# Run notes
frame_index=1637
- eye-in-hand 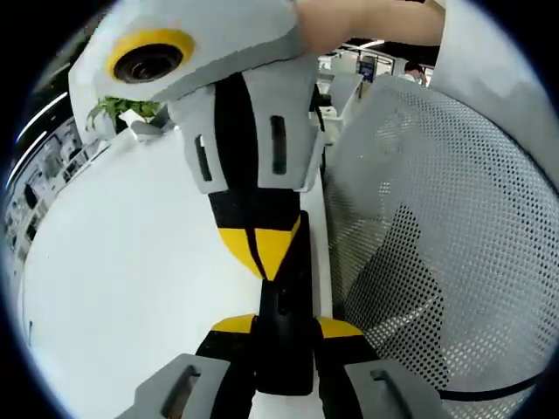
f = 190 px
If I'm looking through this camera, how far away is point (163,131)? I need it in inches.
16.0
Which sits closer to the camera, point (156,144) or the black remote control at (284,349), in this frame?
black remote control at (284,349)
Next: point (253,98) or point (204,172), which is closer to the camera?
point (253,98)
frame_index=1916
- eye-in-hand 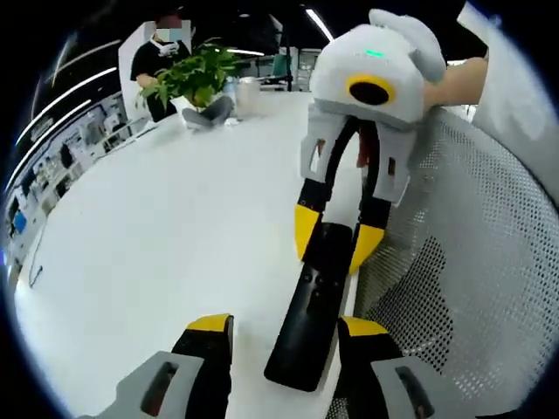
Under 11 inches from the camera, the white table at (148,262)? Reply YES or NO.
YES.
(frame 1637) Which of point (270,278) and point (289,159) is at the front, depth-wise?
point (289,159)
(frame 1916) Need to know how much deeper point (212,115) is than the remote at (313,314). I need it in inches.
14.5
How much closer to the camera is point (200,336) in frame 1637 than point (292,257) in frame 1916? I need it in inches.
2.4
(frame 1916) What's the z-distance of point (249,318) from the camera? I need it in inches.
5.2
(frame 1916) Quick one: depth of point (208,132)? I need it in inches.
17.6
